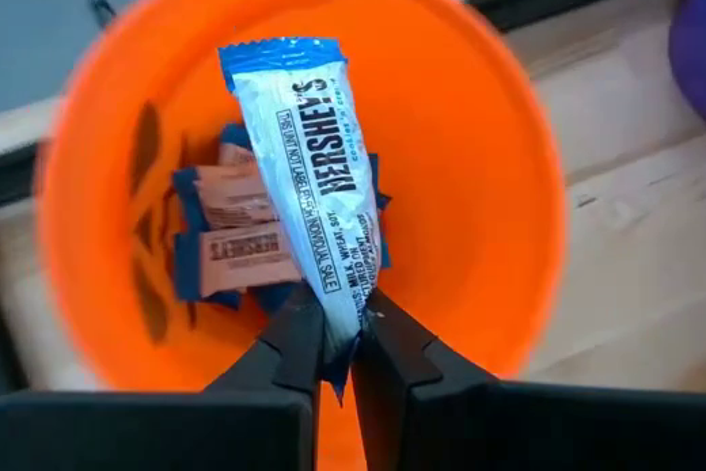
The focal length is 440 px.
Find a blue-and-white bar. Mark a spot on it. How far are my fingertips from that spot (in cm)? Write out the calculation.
Where the fingertips would meet: pixel (334, 307), depth ~ 11.0 cm
Blue-and-white bar: pixel (311, 173), depth ~ 9.7 cm
Ahead = object depth - fingertip depth = 9.7 - 11.0 = -1.3 cm
Right of the fingertips ~ -0.6 cm
Down from the fingertips ~ -3.2 cm
Total distance = sqrt(ahead**2 + right**2 + down**2) = sqrt((-1.3)**2 + (-0.6)**2 + (-3.2)**2) = 3.5 cm
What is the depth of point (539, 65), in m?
0.25
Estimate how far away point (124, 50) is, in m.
0.12
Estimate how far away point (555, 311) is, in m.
0.24
